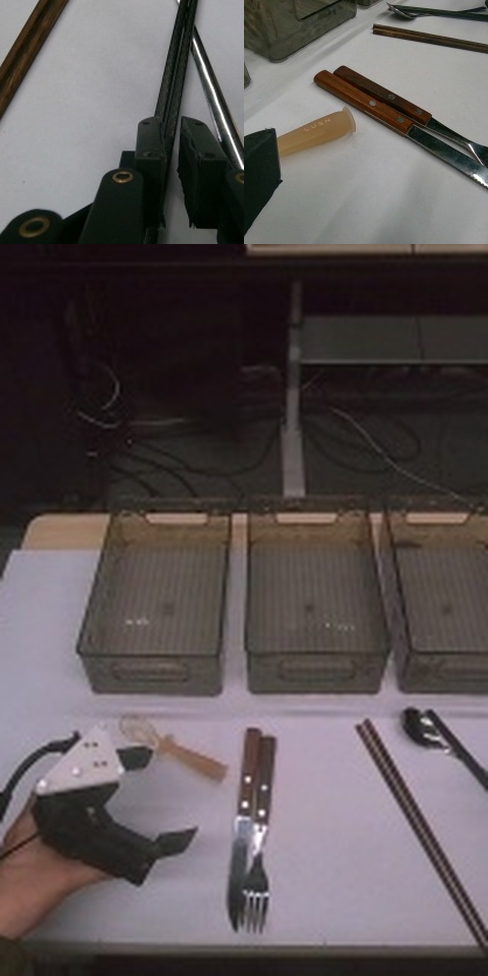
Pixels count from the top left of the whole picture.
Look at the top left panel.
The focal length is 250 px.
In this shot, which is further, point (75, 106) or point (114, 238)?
point (75, 106)

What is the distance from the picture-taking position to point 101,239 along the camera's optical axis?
1.84 inches

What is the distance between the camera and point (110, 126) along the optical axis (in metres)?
0.127

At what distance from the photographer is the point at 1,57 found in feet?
0.506

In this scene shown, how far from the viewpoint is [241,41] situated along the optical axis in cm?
13.1

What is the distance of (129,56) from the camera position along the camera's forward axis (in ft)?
0.458

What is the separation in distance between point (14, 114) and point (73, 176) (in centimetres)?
4.9

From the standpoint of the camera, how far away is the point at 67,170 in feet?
0.405

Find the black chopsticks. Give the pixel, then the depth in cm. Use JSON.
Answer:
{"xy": [180, 48], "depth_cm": 13.5}

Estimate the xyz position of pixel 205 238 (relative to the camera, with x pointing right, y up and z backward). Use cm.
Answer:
(3.5, -4.8, -10.2)

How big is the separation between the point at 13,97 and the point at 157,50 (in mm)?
83

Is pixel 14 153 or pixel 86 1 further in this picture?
pixel 86 1

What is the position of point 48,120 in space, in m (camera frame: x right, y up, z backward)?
(-0.037, 0.001, -0.135)

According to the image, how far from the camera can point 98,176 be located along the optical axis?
12.0cm

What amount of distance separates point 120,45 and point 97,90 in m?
0.030

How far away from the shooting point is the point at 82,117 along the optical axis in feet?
0.432

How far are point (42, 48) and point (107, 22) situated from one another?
0.041 m

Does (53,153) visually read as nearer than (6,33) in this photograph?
Yes
